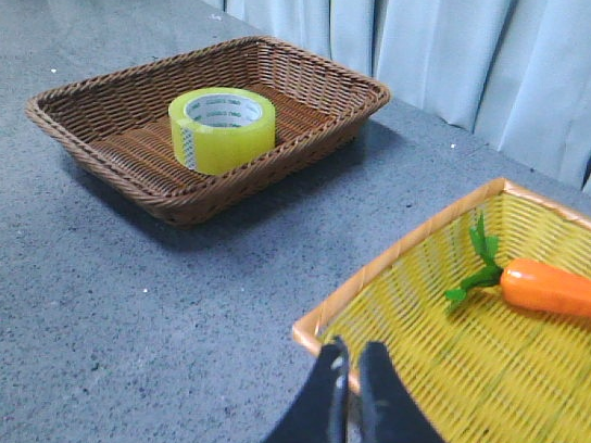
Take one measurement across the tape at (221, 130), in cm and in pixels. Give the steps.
True size: about 10.5 cm
Edge pixels: (171, 136), (274, 122)
Size in the image = sqrt((274 - 171)^2 + (136 - 122)^2) = 104 px
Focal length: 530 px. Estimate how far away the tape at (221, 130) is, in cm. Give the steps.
Depth = focal length * true size / size in the image = 530 * 10.5 / 104 = 53.5 cm
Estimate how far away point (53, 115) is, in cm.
54.9
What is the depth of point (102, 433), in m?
0.35
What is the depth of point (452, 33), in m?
0.67
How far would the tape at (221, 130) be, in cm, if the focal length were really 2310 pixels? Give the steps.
Depth = focal length * true size / size in the image = 2310 * 10.5 / 104 = 233.2 cm
